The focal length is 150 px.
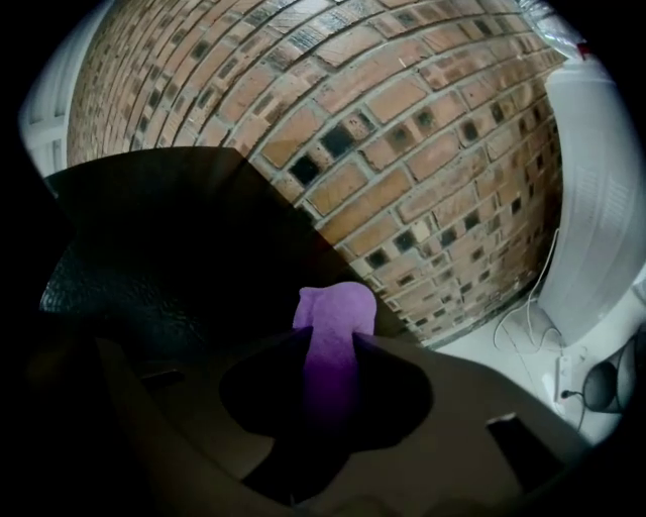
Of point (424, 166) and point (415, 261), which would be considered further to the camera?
point (415, 261)

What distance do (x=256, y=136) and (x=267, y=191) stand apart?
10.6 cm

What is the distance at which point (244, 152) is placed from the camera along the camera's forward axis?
0.228 m

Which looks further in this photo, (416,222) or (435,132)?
(416,222)

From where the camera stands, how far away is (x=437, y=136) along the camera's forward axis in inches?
7.45

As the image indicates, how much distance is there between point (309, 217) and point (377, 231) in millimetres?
140

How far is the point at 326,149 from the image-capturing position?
22.4 cm

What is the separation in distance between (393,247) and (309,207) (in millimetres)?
200

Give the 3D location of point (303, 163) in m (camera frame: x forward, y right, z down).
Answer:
(0.238, -0.036, -0.158)

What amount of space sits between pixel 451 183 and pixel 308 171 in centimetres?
27.8

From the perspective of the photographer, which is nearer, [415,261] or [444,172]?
[444,172]

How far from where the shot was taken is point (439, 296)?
15.88 inches

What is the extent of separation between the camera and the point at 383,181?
0.246 meters

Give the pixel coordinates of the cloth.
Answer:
[335,315]

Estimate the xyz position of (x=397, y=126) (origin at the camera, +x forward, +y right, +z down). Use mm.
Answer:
(192, 120, -211)

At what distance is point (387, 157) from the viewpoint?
0.729 feet

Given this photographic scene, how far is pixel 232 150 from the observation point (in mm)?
193

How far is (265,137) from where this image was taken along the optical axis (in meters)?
0.214
